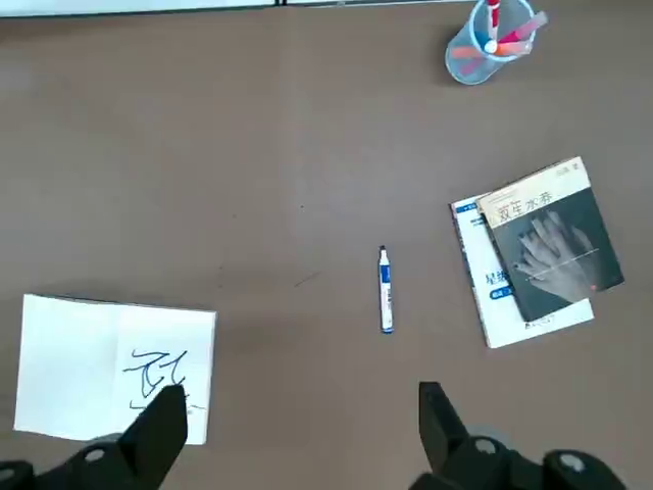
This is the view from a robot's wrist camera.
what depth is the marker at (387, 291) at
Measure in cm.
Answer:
61.5 centimetres
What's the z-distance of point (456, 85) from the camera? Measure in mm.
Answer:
610 millimetres
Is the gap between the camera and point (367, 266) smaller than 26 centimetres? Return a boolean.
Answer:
false
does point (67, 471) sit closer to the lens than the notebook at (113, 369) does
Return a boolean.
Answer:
true
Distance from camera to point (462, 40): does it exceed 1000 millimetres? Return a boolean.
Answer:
false
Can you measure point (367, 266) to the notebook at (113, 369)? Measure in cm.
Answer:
42.3 centimetres
